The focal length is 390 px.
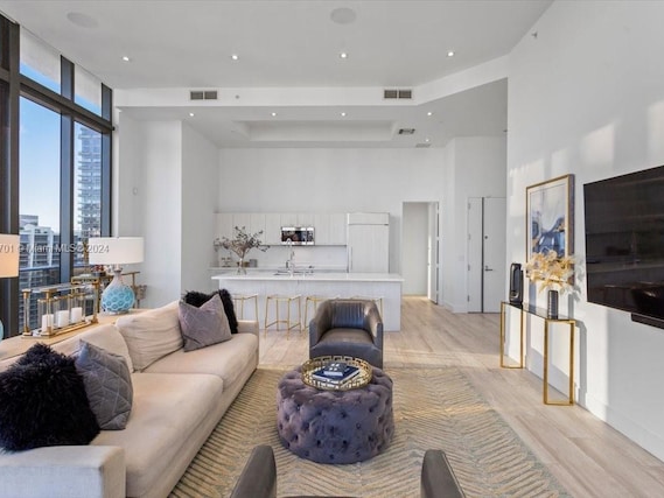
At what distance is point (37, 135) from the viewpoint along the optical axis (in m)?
5.27

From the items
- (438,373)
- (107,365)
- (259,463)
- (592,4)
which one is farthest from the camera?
(438,373)

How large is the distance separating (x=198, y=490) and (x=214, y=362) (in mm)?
1076

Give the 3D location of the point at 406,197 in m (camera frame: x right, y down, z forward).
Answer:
(1.81, -1.24, 9.39)

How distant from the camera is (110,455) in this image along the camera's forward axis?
5.45 feet

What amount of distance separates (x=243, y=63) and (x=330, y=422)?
16.6 ft

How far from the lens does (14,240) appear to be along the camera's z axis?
2561 millimetres

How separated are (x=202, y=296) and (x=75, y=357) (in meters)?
1.97

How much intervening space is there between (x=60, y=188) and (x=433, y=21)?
5.56 meters

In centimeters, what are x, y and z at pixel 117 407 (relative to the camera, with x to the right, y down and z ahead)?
(-118, 87, 214)

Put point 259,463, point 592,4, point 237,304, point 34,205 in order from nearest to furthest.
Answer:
point 259,463 → point 592,4 → point 34,205 → point 237,304

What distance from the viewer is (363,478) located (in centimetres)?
244

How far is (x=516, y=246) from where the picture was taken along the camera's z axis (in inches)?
194

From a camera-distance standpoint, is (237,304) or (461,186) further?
(461,186)

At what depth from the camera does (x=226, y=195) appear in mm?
9497

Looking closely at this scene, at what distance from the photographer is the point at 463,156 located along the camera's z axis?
841 cm

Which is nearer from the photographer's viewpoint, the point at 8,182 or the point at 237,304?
the point at 8,182

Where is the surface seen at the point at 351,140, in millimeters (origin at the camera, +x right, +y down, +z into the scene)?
(446, -2419, 8654)

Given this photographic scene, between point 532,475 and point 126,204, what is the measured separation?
277 inches

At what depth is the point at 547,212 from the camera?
4.11 m

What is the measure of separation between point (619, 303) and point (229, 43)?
515 centimetres

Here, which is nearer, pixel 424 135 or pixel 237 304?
pixel 237 304

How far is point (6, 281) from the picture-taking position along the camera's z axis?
4.61 meters
